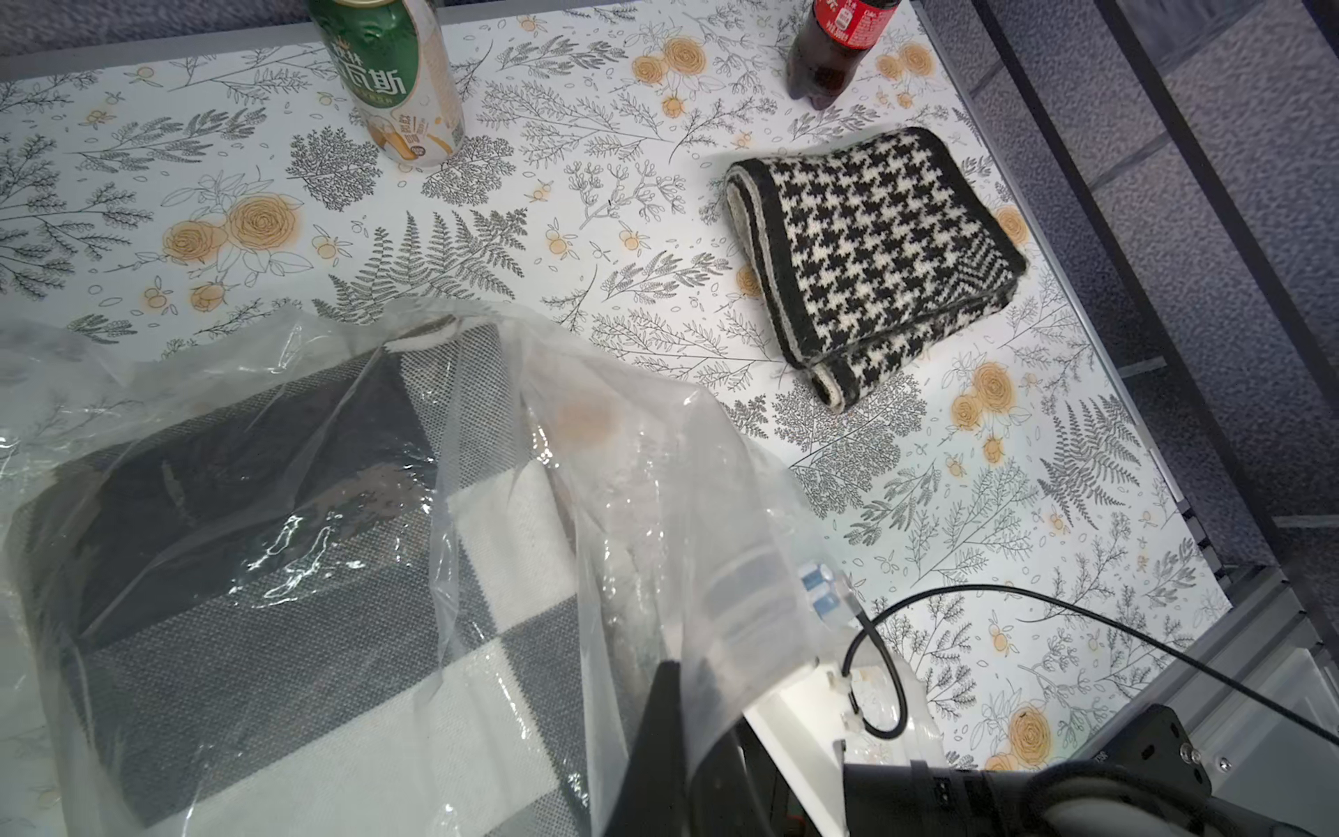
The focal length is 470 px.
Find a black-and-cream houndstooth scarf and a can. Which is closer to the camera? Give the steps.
Black-and-cream houndstooth scarf: at (886, 259), depth ≈ 37.3 cm
Can: at (383, 36), depth ≈ 25.3 cm
Compare the depths: 25.3 < 37.3
Closer to the camera: can
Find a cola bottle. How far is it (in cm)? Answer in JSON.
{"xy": [834, 56], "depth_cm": 39.9}
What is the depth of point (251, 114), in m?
0.330
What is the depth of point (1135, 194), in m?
0.468
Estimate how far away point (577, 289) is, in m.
0.357
